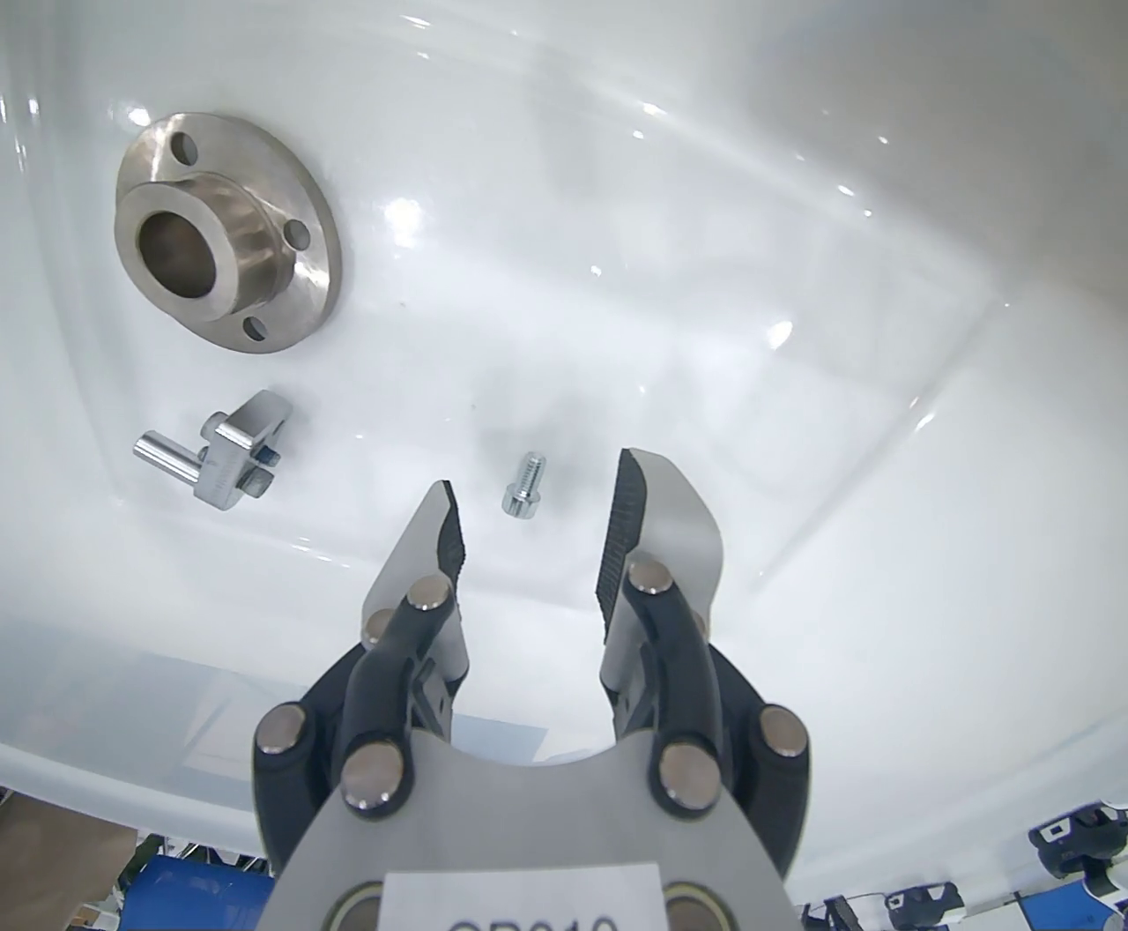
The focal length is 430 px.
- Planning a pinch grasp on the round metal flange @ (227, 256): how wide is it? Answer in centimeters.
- Around 6.3 cm, I'd say.
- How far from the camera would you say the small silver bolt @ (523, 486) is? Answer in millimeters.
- About 152 mm from the camera.
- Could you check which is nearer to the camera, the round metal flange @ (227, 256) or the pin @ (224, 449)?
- The round metal flange is closest.
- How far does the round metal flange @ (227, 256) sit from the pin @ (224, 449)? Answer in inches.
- Best guess: 2.3 in.
